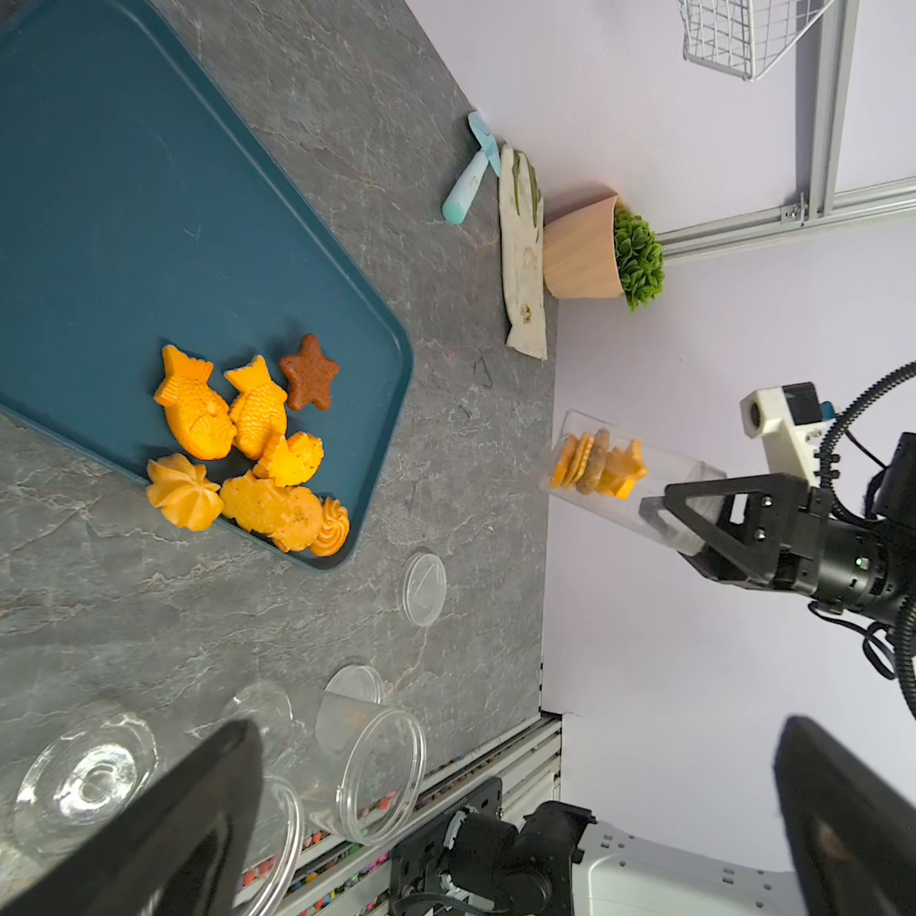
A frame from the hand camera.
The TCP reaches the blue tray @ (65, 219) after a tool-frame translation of 8.5 inches to the left, 2.8 inches up and 8.4 inches forward.
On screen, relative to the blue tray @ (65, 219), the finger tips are lower.
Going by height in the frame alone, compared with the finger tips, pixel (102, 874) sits lower.
